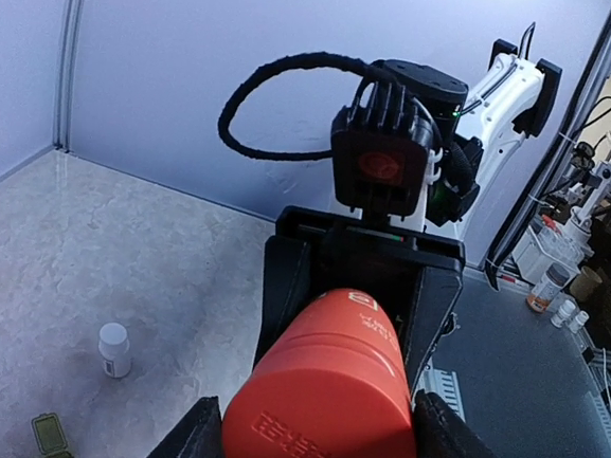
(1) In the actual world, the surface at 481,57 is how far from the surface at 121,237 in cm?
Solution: approx. 68.0 cm
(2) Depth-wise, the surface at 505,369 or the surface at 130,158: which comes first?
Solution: the surface at 505,369
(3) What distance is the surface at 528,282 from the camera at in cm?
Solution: approx. 79.8 cm
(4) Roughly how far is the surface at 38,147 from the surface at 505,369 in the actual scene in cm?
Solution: approx. 101.1 cm
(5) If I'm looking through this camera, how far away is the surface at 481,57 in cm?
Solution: approx. 57.1 cm
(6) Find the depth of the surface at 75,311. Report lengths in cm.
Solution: approx. 39.4 cm
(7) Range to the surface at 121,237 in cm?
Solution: approx. 53.1 cm
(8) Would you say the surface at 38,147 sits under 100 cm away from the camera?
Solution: yes
